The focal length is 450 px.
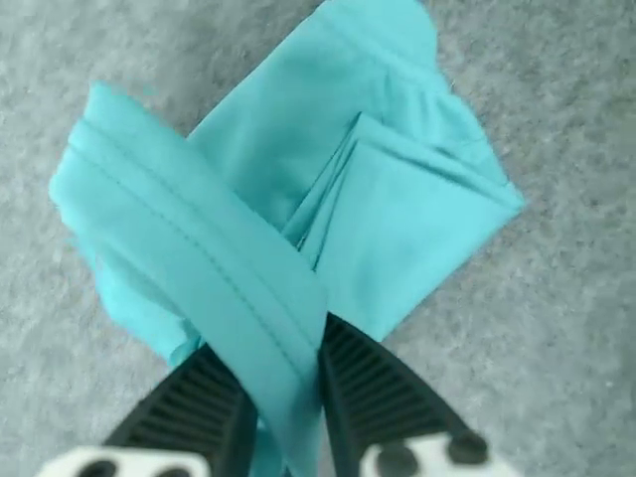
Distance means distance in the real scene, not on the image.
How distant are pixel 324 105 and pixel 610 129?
5.35 inches

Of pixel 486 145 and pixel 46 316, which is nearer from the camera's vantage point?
pixel 486 145

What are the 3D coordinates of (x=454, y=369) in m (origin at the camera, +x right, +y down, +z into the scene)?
(0.069, 0.064, 0.223)

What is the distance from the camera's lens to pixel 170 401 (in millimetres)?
90

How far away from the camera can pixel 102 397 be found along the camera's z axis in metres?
0.236

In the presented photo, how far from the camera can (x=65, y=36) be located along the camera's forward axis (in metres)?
0.226

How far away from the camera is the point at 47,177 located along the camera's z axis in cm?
23.1

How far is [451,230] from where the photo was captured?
0.203 m

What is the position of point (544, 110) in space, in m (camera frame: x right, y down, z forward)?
(0.108, -0.061, 0.213)

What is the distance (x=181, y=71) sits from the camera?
0.223 meters

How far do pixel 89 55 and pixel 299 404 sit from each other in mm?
206

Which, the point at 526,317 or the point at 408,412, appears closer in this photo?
the point at 408,412

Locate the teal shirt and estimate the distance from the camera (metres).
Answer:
(199, 257), 0.099 metres

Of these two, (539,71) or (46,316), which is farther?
(46,316)

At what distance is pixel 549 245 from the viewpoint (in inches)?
8.51

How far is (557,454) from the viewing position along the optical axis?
0.727 feet

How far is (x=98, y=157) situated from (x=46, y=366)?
0.188m

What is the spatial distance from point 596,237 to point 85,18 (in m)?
0.272
